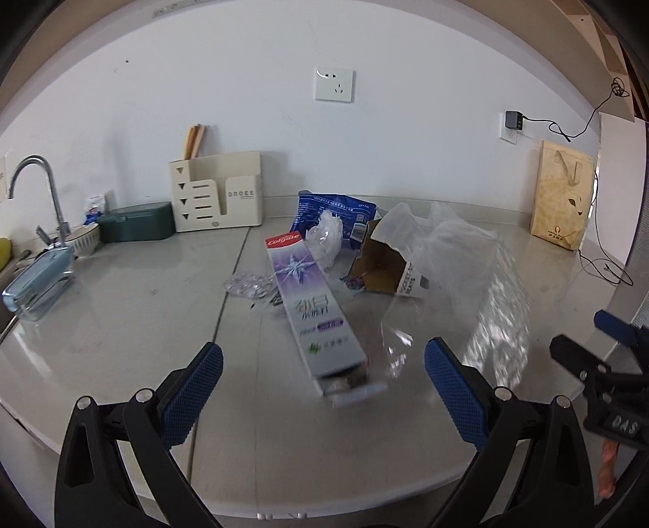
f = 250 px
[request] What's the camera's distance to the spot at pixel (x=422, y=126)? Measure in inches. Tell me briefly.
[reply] The depth is 21.8 in.
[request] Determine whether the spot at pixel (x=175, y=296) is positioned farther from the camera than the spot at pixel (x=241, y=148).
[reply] No.
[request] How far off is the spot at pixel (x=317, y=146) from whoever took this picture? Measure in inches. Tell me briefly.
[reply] It's roughly 21.9 in from the lens.
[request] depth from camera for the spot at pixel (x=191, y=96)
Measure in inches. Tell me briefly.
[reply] Roughly 17.3 in from the viewpoint.
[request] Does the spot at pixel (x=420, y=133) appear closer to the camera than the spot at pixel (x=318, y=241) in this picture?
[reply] No.
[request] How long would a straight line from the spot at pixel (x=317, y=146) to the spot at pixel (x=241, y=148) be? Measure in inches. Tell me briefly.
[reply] roughly 7.3 in
